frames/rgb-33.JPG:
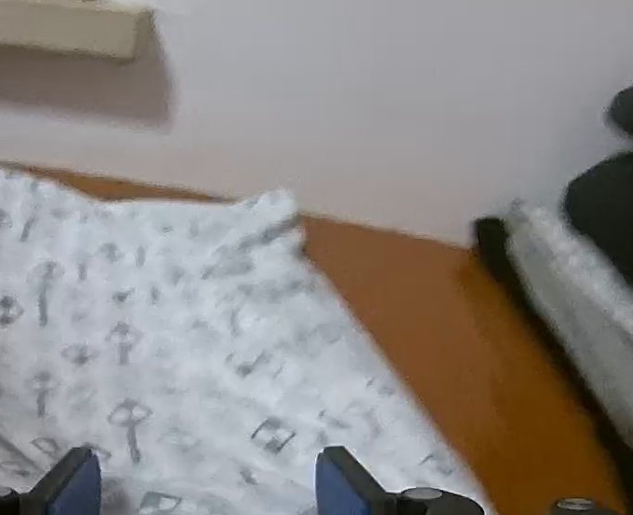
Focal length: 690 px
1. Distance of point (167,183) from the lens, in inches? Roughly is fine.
~18 inches
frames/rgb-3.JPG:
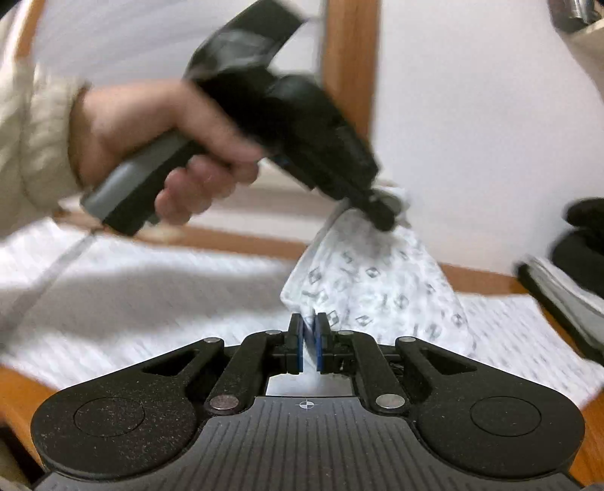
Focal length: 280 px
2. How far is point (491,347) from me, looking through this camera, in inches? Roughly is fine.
~8 inches
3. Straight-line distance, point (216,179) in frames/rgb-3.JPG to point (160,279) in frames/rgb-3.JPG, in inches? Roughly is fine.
~7 inches
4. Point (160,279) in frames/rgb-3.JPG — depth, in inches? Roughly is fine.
~11 inches
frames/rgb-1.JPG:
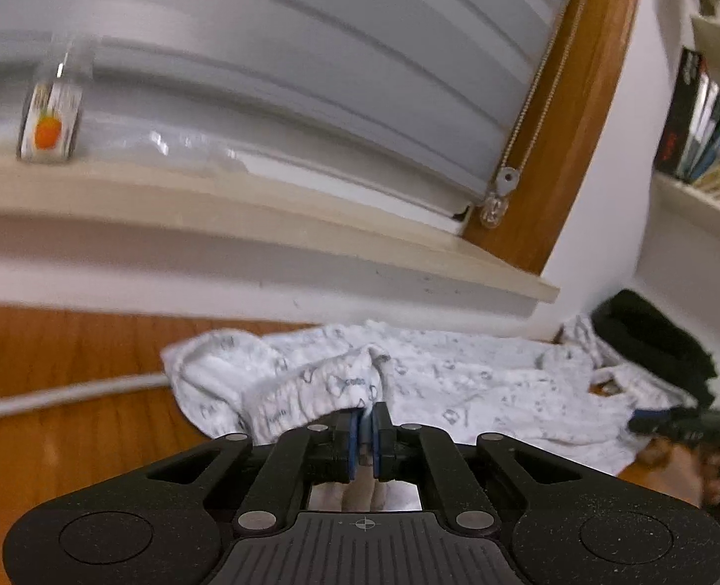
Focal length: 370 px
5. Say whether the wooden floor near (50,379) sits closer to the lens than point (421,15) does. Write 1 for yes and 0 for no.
1
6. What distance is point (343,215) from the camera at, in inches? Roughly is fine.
~12 inches
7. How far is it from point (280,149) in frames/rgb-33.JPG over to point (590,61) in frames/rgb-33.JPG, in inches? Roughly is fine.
~9 inches
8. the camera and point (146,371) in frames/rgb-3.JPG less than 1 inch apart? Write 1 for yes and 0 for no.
0
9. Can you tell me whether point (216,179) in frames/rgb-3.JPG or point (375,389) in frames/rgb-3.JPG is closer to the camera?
point (375,389) in frames/rgb-3.JPG
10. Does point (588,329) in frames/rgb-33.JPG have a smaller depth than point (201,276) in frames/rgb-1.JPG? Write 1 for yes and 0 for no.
0
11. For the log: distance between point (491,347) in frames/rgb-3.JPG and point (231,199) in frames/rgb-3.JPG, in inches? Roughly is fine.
~16 inches
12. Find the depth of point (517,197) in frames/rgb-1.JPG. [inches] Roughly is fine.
~18 inches
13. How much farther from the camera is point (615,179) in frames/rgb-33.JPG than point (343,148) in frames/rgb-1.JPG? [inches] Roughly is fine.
2 inches
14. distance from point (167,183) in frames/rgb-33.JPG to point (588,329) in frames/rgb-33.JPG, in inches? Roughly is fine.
~11 inches
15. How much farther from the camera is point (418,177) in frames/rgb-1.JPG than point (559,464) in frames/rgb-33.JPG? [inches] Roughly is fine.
6 inches
